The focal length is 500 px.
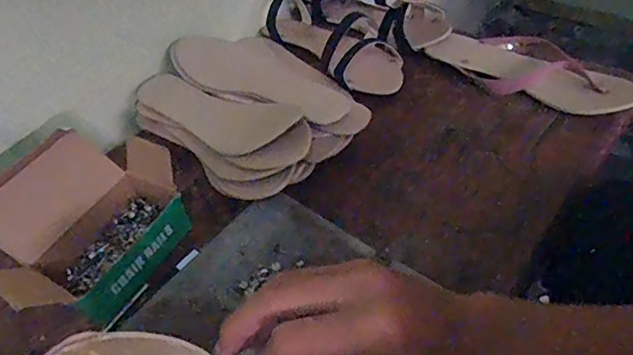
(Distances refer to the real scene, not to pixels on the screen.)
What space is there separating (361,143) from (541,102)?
0.646 ft

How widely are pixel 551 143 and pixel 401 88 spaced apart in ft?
0.561

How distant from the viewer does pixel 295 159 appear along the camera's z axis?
458 mm

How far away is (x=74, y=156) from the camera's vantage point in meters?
0.480

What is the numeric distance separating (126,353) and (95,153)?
27.7 centimetres

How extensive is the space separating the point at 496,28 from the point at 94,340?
1.224m

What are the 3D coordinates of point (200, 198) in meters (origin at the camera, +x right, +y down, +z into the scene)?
(-0.119, 0.021, 0.518)

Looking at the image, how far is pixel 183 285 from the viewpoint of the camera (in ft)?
1.430

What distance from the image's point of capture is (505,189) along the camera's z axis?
0.476 m

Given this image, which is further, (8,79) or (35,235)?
(8,79)

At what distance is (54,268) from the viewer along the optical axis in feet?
1.493

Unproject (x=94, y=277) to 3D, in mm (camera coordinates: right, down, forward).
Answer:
(-197, 89, 451)

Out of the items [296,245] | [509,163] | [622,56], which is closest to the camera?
[296,245]

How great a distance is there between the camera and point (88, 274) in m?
0.454

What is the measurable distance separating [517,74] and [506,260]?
220 mm

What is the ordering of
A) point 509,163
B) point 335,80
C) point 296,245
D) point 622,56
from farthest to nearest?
point 622,56
point 335,80
point 509,163
point 296,245

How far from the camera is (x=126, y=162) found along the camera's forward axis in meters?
0.481

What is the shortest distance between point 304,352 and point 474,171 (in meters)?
0.317

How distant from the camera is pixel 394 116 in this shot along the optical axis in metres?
0.542

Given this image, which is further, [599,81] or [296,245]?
[599,81]

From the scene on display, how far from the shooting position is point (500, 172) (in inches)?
19.16

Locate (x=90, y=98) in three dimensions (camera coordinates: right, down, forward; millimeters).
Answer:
(-249, -87, 556)

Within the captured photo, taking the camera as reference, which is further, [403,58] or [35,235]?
[403,58]
